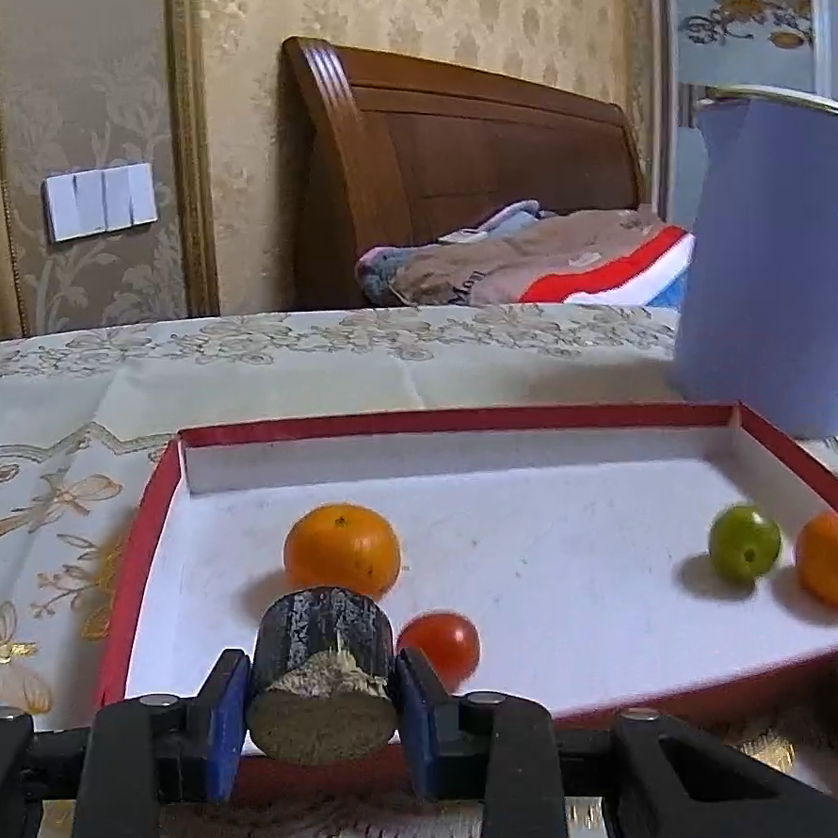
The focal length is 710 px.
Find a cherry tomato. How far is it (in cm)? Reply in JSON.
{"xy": [445, 637], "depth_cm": 22.1}
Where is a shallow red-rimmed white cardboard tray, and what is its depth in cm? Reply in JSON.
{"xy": [560, 527], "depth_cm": 30.9}
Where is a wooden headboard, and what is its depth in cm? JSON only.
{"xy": [419, 145], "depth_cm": 129.2}
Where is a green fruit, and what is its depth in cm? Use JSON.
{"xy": [743, 536], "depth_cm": 25.6}
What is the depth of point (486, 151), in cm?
147.8
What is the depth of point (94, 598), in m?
0.276
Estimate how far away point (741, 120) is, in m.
0.347
